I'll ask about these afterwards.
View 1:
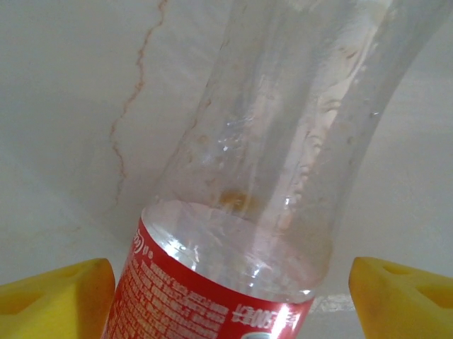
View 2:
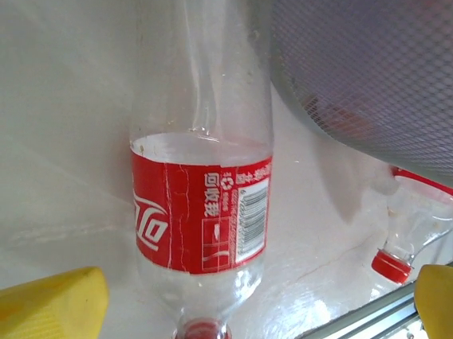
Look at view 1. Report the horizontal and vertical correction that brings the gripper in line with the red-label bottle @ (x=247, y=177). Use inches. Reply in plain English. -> 0.3 inches right and 0.7 inches up to line up with the red-label bottle @ (x=247, y=177).
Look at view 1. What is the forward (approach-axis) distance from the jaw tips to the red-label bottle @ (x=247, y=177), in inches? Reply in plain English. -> Roughly 1.3 inches.
